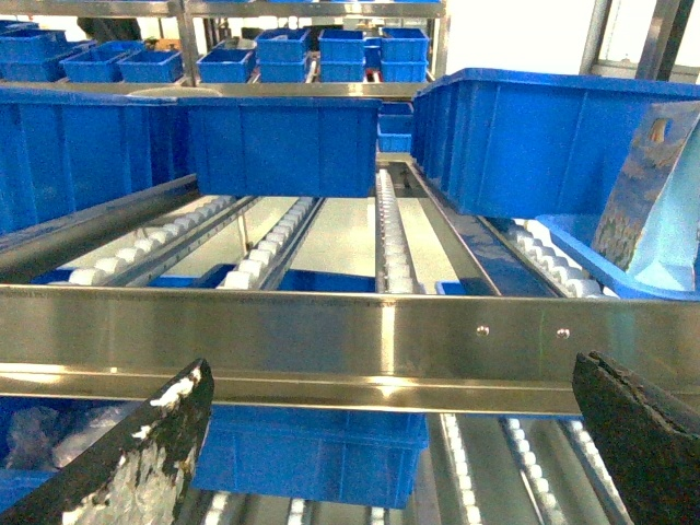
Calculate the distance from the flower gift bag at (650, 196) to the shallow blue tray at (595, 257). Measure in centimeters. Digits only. 6.4
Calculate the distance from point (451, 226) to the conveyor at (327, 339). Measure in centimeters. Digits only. 24.7
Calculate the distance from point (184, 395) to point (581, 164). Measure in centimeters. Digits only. 56.2
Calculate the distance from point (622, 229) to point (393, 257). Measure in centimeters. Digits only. 22.0
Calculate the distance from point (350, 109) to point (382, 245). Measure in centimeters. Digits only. 30.1
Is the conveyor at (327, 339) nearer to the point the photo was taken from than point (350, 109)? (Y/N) Y
